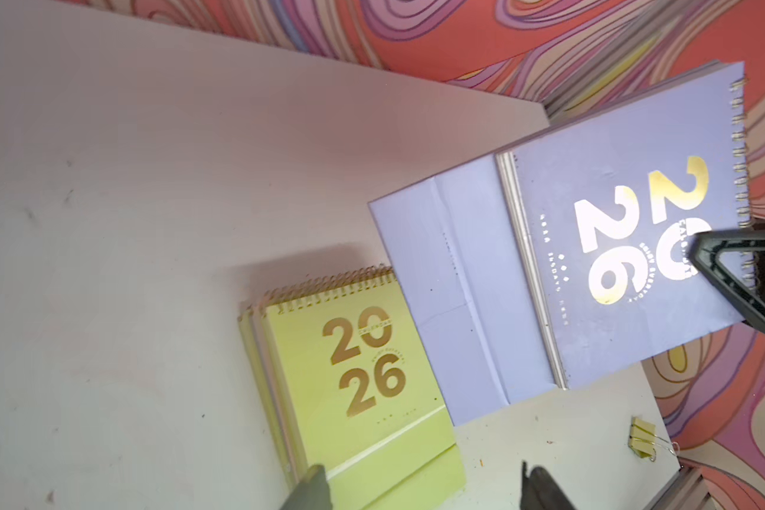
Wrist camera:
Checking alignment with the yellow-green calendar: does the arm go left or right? Left, as far as I can tell.
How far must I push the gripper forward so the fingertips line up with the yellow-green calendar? Looks like 19.9 cm.
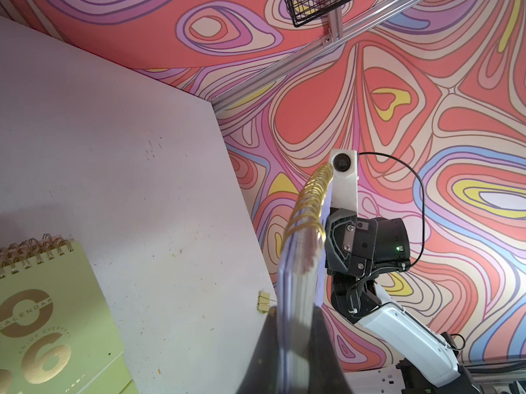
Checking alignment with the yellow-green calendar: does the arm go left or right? Left, as far as I can tell.
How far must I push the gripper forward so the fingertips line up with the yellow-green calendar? Looks like 6.5 cm.
